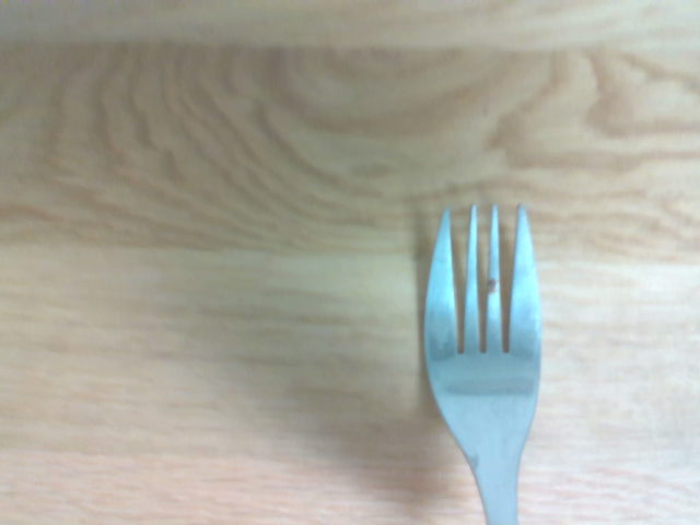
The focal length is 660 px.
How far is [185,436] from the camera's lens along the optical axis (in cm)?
17.5

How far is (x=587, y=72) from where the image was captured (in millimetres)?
176

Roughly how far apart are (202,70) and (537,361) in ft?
0.38

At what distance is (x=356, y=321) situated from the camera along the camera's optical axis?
17.5 cm

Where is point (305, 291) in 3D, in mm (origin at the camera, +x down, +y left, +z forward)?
(9, 12, 176)

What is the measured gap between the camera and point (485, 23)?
0.18m

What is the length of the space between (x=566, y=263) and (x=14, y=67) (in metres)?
0.15

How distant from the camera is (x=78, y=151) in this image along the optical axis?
177 mm

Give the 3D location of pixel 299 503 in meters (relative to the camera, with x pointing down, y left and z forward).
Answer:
(0.065, 0.014, 0.175)

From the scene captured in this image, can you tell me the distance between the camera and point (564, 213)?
175mm

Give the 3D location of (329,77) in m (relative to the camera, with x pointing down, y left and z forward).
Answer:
(-0.048, 0.006, 0.177)

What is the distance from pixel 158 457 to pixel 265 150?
86 millimetres

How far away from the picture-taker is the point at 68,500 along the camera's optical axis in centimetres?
17.5

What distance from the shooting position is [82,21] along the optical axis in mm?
178

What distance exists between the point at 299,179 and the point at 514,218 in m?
0.06

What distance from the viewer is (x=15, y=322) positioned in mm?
176

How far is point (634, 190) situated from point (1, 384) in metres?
0.17

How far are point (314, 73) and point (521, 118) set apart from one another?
0.184 ft
